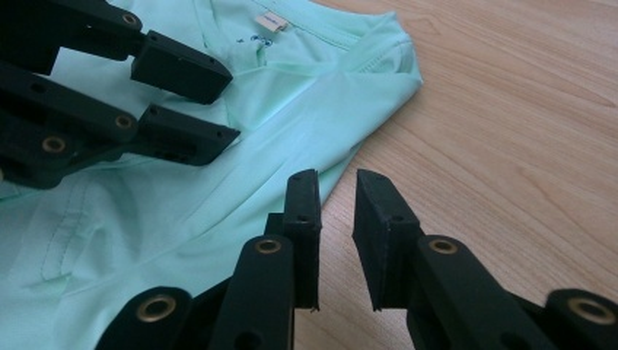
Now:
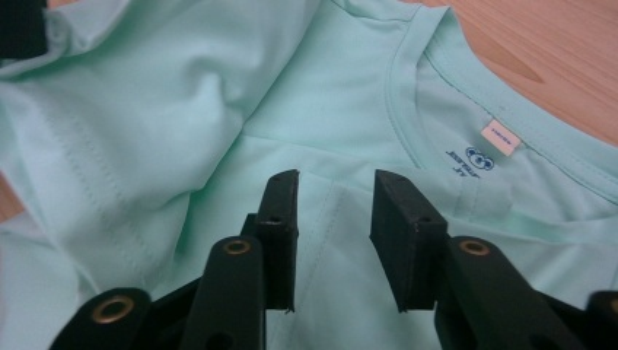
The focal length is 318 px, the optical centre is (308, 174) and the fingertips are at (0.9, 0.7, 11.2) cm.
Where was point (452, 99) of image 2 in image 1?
[238, 2]
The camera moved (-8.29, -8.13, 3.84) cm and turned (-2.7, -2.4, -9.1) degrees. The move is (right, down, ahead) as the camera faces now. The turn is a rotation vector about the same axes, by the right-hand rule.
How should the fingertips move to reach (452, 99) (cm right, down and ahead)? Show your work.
Same point in image 1: (238, 2)
Lens distortion: small
Without the rotation = (238, 2) rotated by (2.7, 2.4, 9.1) degrees = (280, -25)
Disparity in x = 280 - 452 = -172 px
Pixels from centre = 280 - 308 = -28 px
Depth = (focal length * move right - pixels from centre * move ahead) / disparity = (318 * (-8.29) - (-28) * 3.84) / (-172) = (-2636.22 - (-107.52)) / (-172) = -2528.7 / (-172) = 14.7 cm
Right of the camera = (x - centre x) * depth / focal length = (452 - 308) * 14.7 / 318 = 6.7 cm
Down from the camera = (y - centre y) * depth / focal length = (99 - 174) * 14.7 / 318 = -3.5 cm
From the fingertips = (right, down, depth) - fingertips = (6.7, -3.5, 14.7) - (0.9, 0.7, 11.2) = (5.8, -4.2, 3.5) cm
Between the fingers? no
